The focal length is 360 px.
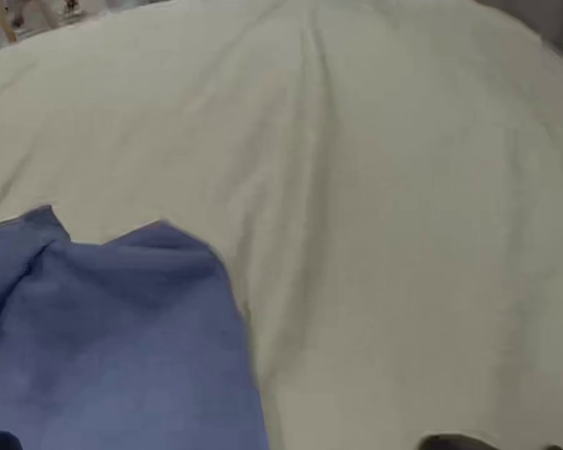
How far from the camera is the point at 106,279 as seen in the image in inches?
6.74

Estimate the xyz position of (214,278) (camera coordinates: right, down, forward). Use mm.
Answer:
(-34, 27, 175)

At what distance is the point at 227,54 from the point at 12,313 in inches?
13.72

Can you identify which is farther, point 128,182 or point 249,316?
point 128,182

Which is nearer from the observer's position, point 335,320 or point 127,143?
point 335,320

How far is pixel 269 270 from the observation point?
0.187m

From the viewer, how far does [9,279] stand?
165mm

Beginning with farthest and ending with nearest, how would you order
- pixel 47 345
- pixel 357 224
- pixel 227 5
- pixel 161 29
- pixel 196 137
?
pixel 227 5
pixel 161 29
pixel 196 137
pixel 357 224
pixel 47 345

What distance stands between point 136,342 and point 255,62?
12.34 inches

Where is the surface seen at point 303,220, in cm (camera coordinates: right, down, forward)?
(1.3, -0.3, 21.0)

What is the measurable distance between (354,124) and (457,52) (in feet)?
0.865

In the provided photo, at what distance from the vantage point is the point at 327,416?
13.8cm

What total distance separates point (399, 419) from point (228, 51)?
0.402m

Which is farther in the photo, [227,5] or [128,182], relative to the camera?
[227,5]

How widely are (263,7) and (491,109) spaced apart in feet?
1.352

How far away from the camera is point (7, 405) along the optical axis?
0.416 ft

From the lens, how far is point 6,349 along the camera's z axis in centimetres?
14.4

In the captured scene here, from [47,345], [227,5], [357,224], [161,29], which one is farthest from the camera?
[227,5]

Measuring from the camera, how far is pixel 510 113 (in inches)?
12.17

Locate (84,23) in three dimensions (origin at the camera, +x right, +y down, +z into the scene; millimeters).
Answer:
(-396, -452, 613)

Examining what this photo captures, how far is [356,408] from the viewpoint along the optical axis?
0.460 ft

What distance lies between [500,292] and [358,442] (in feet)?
0.384

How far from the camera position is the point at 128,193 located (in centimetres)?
22.8
